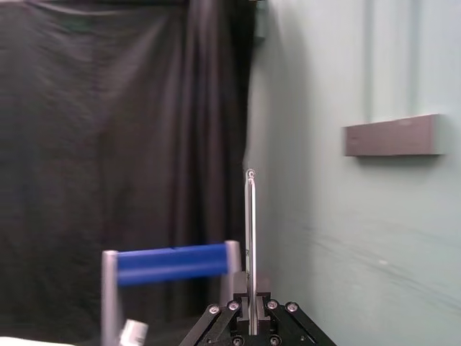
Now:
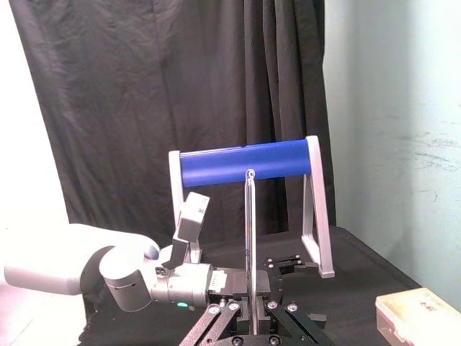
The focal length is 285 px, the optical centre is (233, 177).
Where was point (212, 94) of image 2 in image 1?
[146, 171]
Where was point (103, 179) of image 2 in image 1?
[13, 244]
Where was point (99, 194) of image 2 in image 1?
[4, 261]
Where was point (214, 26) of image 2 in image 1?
[154, 112]
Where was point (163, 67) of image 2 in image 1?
[100, 140]
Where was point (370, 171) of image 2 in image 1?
[280, 252]
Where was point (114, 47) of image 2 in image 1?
[50, 114]
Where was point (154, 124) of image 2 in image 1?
[83, 192]
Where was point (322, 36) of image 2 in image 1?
[245, 140]
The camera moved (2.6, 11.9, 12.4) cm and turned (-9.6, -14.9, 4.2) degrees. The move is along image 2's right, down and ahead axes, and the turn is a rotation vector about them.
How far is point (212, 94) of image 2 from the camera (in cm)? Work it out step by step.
Same point in image 1: (146, 171)
Lens distortion: small
Corrected for the turn = (146, 171) rotated by (9.6, 14.9, -4.2) degrees = (220, 127)
Parallax in y = 127 - 94 = 33 px
Pixels from centre = 127 - 177 = -50 px
Depth = (focal length · move down - pixels from centre · move ahead) / parallax = (285 · 11.9 - (-50) · 12.4) / 33 = (3391.5 - (-620)) / 33 = 4011.5 / 33 = 121.6 cm
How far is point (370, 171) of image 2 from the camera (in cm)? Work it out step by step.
Same point in image 1: (280, 252)
Lens distortion: small
Corrected for the turn = (280, 252) rotated by (9.6, 14.9, -4.2) degrees = (363, 200)
Parallax in y = 200 - 171 = 29 px
Pixels from centre = 200 - 177 = 23 px
Depth = (focal length · move down - pixels from centre · move ahead) / parallax = (285 · 11.9 - 23 · 12.4) / 29 = (3391.5 - 285.2) / 29 = 3106.3 / 29 = 107.1 cm
